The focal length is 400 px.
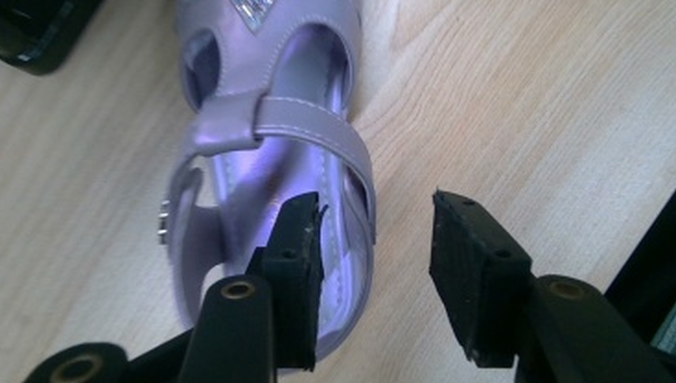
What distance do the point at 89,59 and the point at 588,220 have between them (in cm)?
21.8

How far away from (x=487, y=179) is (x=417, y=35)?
65mm

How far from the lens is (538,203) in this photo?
162 millimetres

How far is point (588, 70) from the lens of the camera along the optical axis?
16.3 cm

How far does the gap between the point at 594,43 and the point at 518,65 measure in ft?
0.10

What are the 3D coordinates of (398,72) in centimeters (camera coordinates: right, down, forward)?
(2.5, -4.9, 16.5)

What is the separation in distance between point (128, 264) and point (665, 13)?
0.24 metres

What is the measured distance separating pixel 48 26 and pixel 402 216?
0.16 meters

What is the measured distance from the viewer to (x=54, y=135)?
16.9 centimetres

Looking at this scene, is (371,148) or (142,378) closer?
(142,378)

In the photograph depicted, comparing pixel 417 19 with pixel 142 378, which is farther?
pixel 417 19

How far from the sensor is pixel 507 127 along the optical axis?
16.3 cm

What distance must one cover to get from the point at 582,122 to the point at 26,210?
0.775ft

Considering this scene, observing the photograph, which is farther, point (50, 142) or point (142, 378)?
point (50, 142)

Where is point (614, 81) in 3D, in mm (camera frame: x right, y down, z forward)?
(112, -44, 162)

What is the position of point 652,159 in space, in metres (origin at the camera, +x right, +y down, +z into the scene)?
(0.127, -0.013, 0.161)

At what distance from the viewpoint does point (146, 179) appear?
167 mm

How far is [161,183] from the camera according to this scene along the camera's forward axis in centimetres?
16.7

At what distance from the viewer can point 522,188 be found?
0.533 feet

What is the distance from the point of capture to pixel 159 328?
16.5 centimetres

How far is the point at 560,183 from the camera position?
0.532 feet
